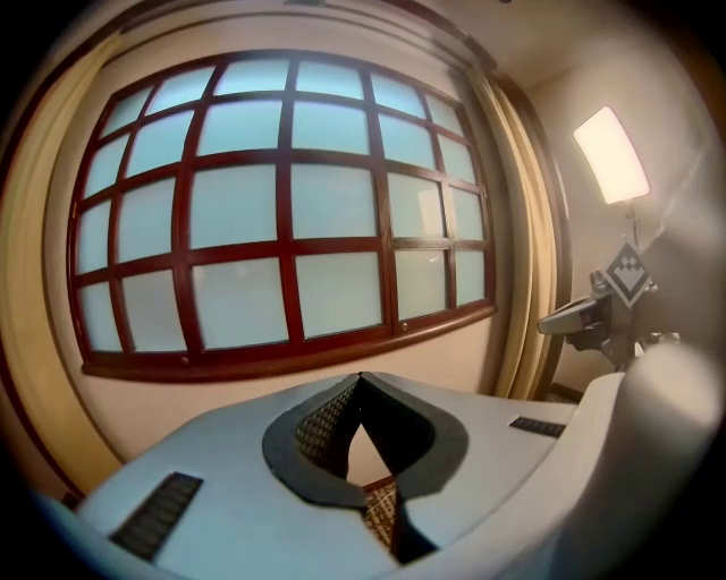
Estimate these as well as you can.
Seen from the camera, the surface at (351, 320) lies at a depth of 464 millimeters.
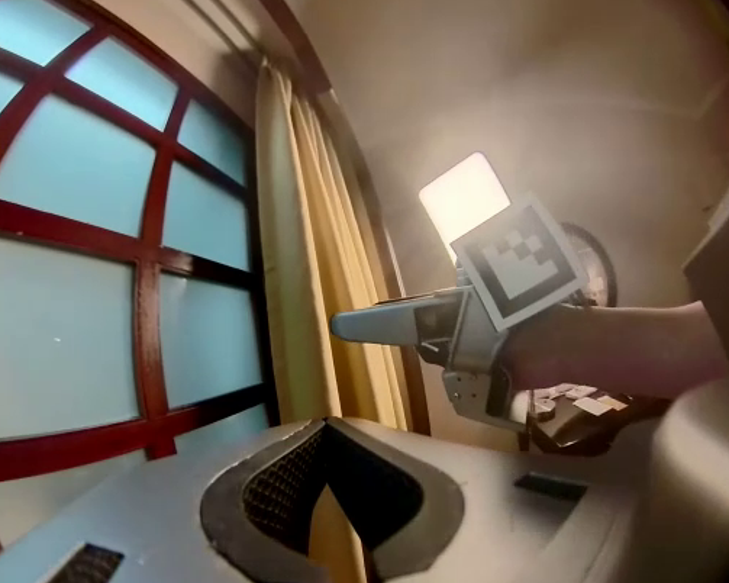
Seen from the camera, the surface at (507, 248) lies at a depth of 125 millimeters.
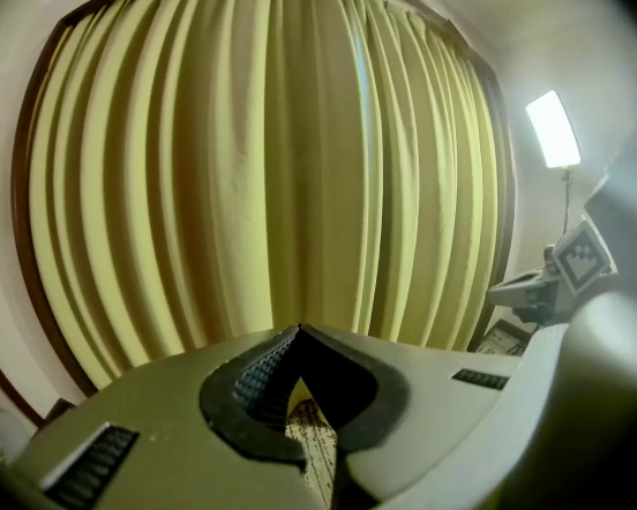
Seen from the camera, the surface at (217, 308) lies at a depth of 476 millimeters.
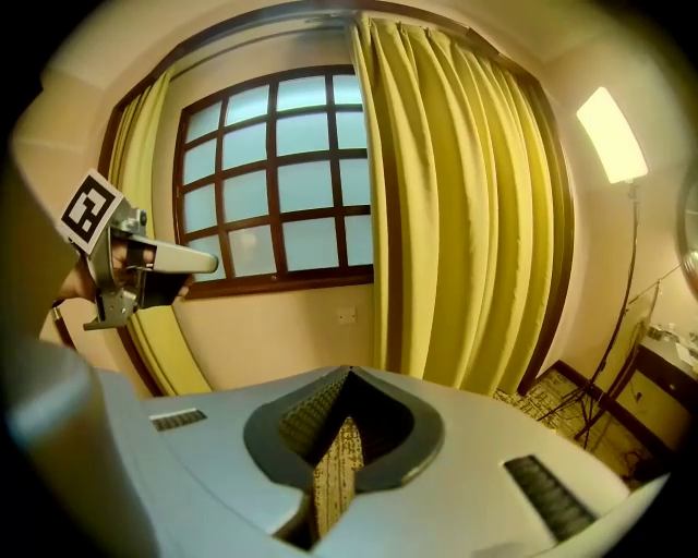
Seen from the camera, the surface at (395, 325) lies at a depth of 627 millimeters.
